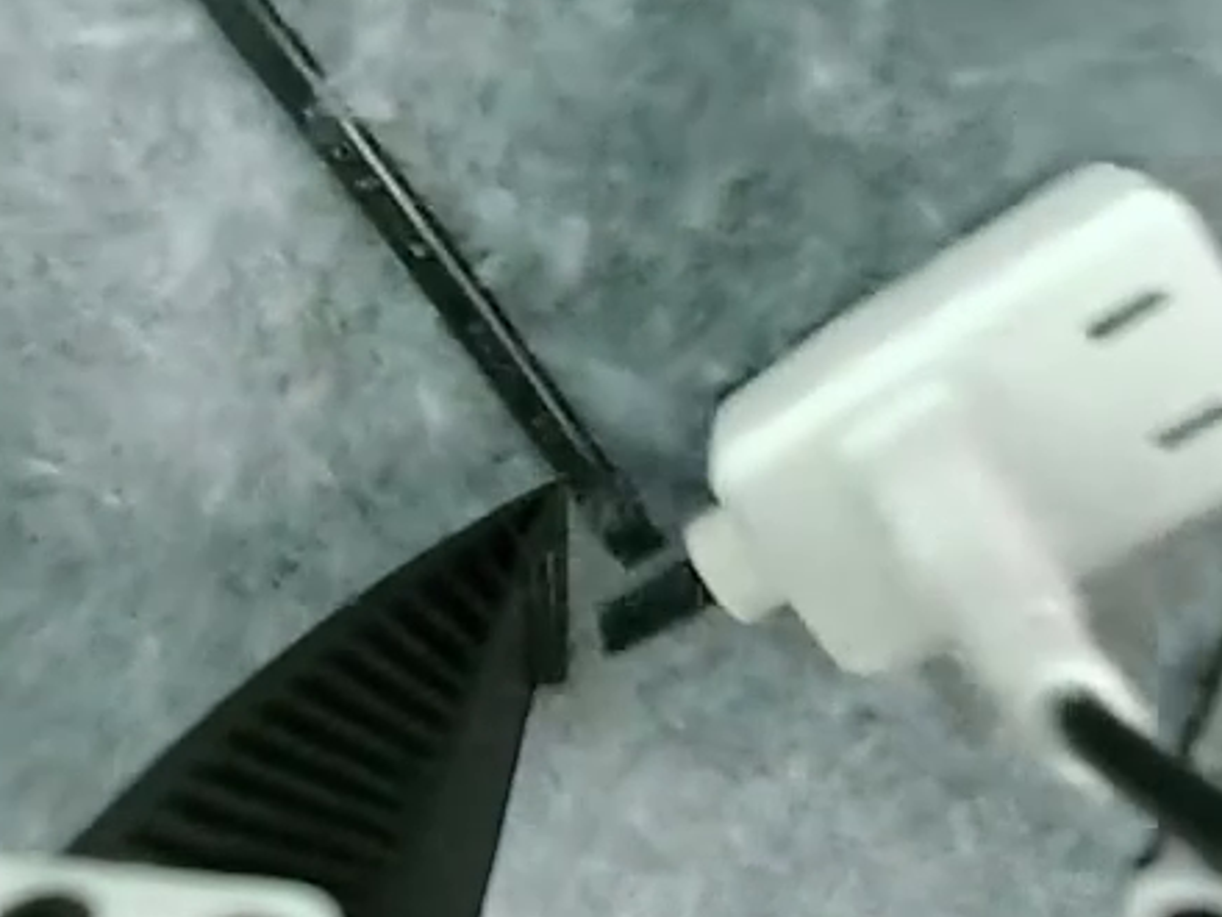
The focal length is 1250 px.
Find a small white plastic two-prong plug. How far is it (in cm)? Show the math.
Pixel: (1065, 393)
Endpoints: (860, 671), (1172, 195)
Size in pixels = sqrt((1172 - 860)^2 + (671 - 195)^2) = 569 px
Physical size: about 5.0 cm
Depth = focal length * physical size / size in pixels = 1250 * 5.0 / 569 = 11.0 cm
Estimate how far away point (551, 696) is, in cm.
14.7
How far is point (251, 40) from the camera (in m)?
0.118
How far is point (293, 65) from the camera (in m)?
0.119
